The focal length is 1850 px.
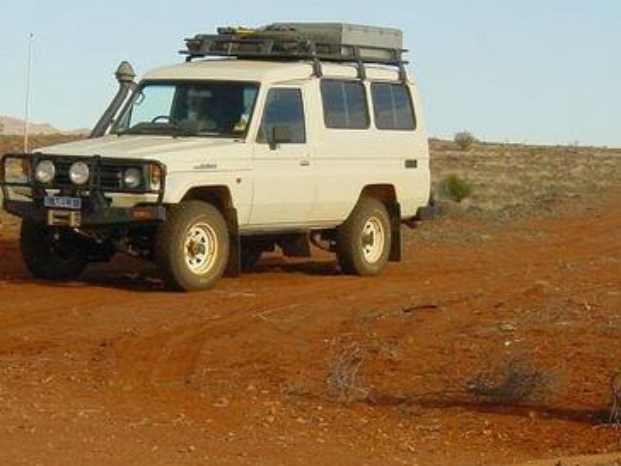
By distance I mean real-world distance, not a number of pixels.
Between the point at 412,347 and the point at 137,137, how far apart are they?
17.6ft

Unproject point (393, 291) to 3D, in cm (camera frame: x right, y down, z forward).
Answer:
(72, 51, 1621)

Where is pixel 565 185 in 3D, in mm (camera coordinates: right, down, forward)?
(6582, -1233, 47743)

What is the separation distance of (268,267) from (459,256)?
9.20 feet

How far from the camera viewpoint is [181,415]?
9971mm

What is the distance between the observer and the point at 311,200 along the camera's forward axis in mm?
17532

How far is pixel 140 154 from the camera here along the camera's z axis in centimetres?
1593

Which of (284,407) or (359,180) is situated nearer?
(284,407)

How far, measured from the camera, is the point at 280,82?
17.1 metres

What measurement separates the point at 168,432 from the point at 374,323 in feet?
14.7

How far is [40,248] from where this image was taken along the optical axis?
1720 centimetres

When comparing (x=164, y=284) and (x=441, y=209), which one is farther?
(x=441, y=209)

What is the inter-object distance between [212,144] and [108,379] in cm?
550

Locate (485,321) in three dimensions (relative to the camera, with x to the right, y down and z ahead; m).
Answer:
(1.28, 0.65, 13.58)

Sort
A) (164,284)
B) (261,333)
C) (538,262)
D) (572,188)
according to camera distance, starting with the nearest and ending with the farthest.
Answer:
(261,333)
(164,284)
(538,262)
(572,188)

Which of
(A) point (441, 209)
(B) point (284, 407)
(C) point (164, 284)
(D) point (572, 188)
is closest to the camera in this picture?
(B) point (284, 407)

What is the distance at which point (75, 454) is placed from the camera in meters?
8.58

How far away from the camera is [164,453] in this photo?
8.78 metres

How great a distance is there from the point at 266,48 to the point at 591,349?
6699mm

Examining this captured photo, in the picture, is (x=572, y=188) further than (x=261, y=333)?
Yes

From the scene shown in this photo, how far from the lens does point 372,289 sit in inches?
649

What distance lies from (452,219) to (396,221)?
10.9 metres

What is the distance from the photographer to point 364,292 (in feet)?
52.9
